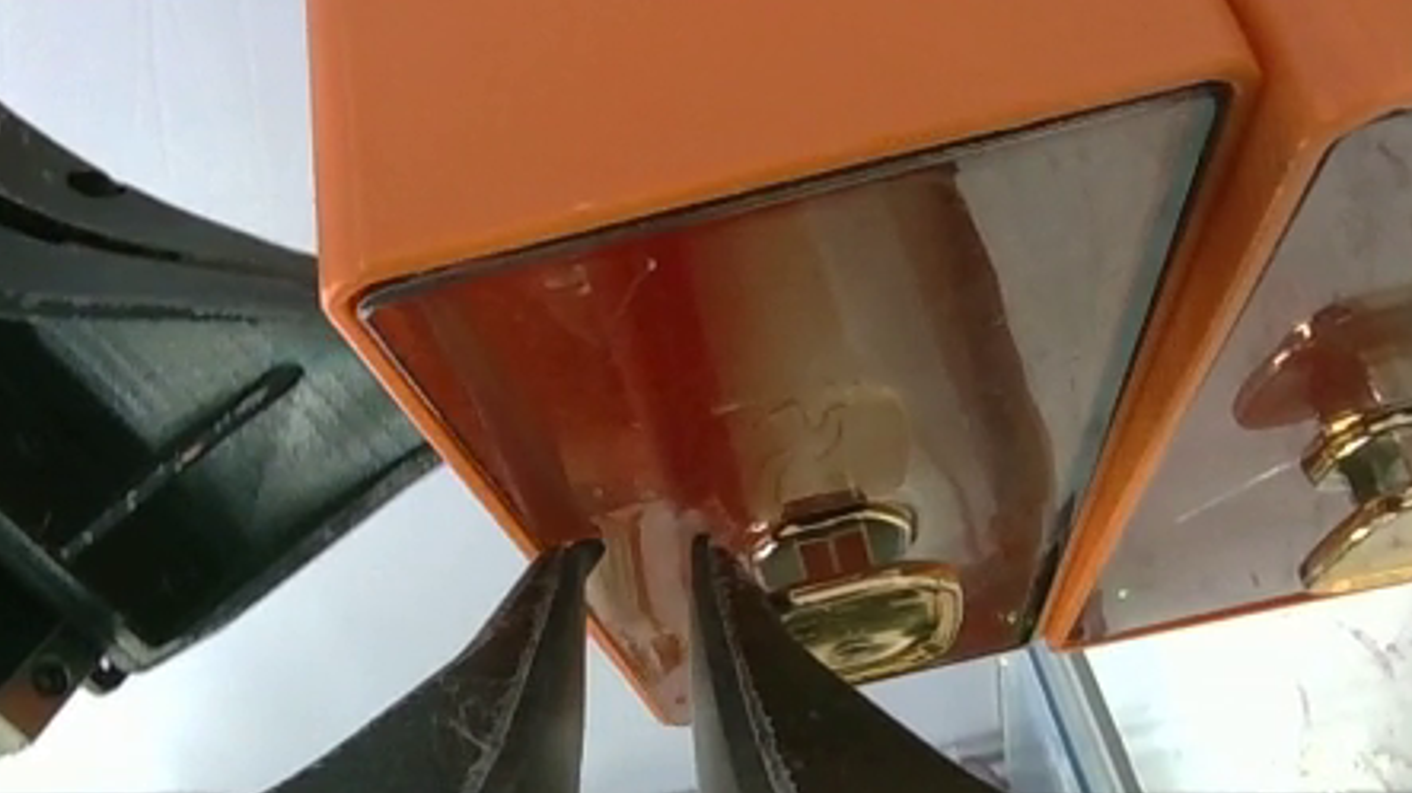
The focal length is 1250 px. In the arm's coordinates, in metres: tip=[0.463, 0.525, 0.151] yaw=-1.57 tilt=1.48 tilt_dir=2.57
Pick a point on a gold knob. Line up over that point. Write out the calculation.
Gold knob: at (871, 609)
Spot straight below the gripper: (973, 505)
Error right in the picture: about 0.014 m, ignoring height (the point only appears left of the landing spot because of the viewpoint)
Error up in the picture: about -0.006 m
Picture right, in the arm's axes = (cos(yaw), sin(yaw)) = (cos(-1.57), sin(-1.57)) = (0.001, -1.000)
Picture up, in the arm's axes = (-sin(yaw), cos(yaw)) = (1.000, 0.001)
Move = error right * picture right + error up * picture up = 0.014 * (0.001, -1.000) + (-0.006) * (1.000, 0.001) = (-0.006, -0.014) m
Target = tip + move = (0.463, 0.525) + (-0.006, -0.014) = (0.457, 0.511) m
Length of the move = sqrt((-0.006)^2 + (-0.014)^2) = 0.015 m
Lined up already (within 0.02 m)? 0.015 < 0.02, so yes
